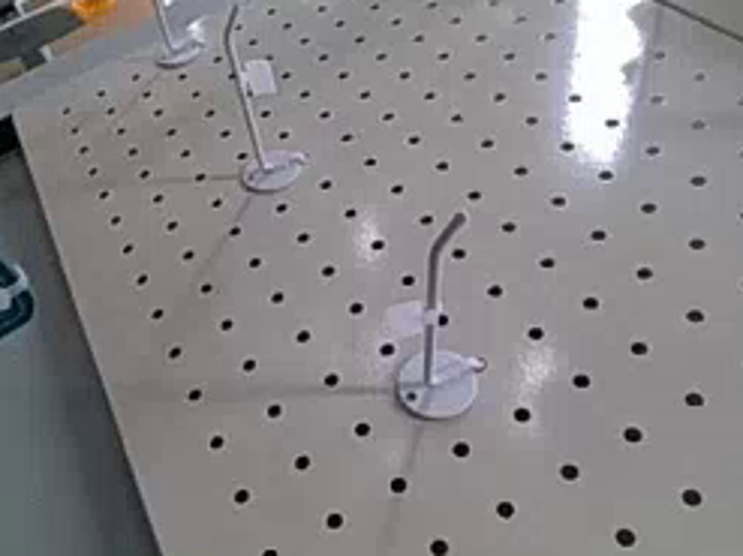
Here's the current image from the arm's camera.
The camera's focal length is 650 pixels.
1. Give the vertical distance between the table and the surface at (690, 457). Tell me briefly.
Its height is 0.000 meters.
